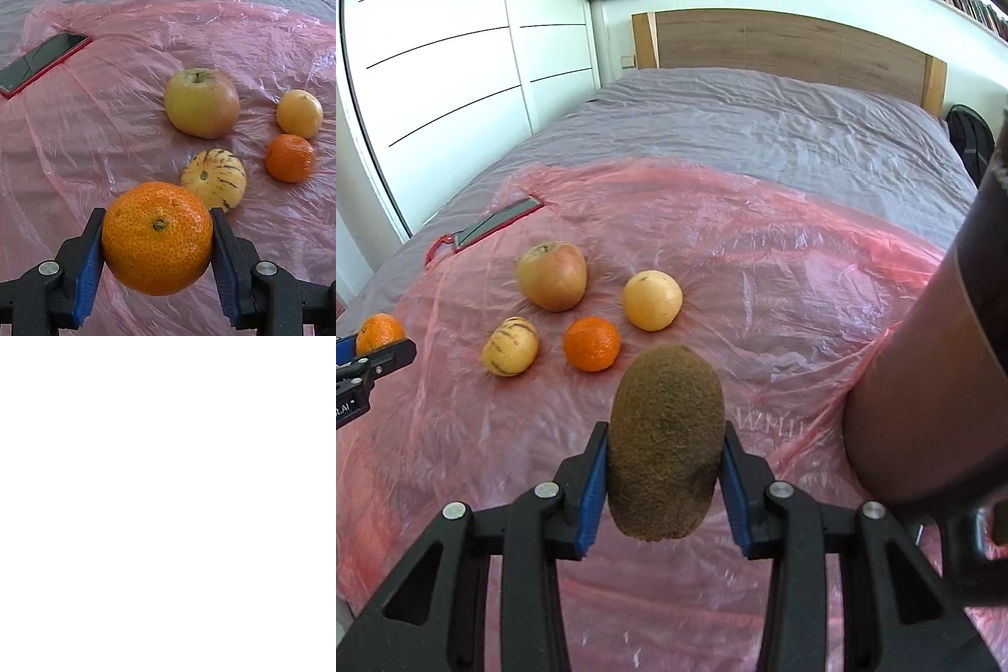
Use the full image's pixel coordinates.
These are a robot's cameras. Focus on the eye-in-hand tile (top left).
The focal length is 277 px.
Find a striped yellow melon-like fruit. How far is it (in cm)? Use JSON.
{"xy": [215, 178], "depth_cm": 19.9}
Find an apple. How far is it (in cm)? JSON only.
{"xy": [201, 102], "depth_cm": 24.3}
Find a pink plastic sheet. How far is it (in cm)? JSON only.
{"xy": [73, 156], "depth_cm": 24.3}
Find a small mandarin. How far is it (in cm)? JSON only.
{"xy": [290, 157], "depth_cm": 21.6}
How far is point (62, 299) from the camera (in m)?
0.065
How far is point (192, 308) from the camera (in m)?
0.160
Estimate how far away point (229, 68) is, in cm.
30.8
